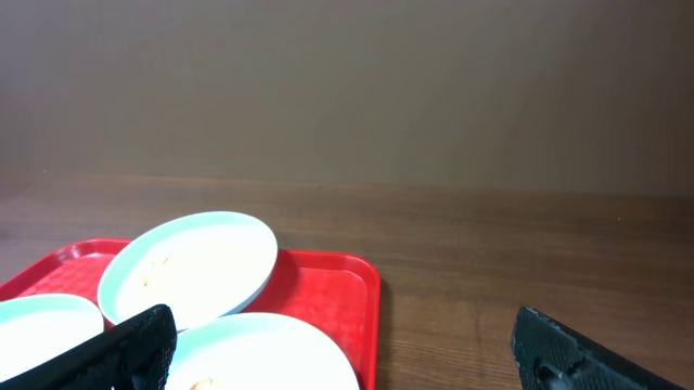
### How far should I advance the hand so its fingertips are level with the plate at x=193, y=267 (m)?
approx. 0.256 m

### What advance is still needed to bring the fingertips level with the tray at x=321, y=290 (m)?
approx. 0.224 m

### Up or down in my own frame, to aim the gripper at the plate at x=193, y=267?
down

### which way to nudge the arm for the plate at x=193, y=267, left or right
left

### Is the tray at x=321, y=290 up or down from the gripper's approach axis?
down

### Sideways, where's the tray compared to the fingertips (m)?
left 0.025 m

